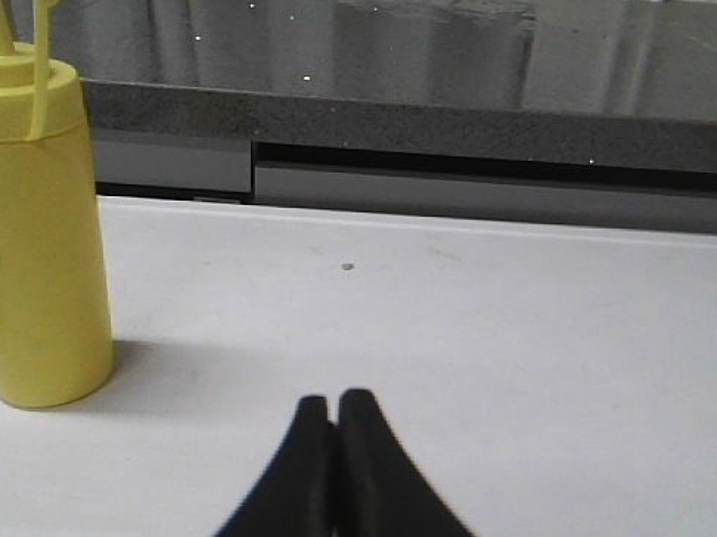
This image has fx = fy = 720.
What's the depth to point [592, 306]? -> 48.7 cm.
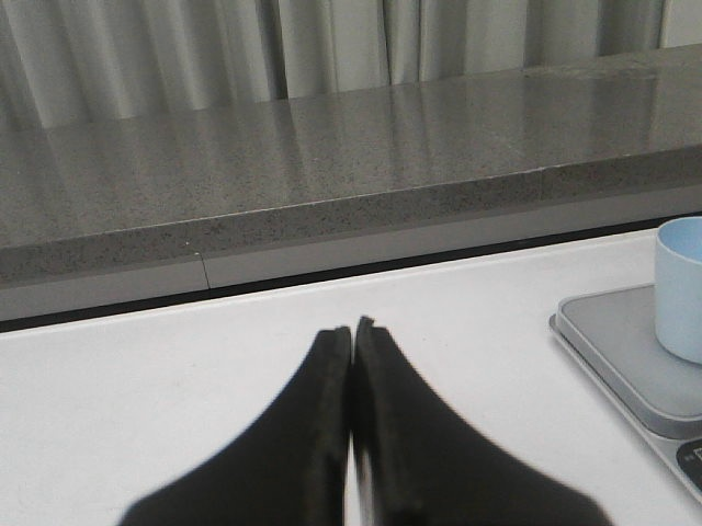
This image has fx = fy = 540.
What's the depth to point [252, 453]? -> 7.1 cm.
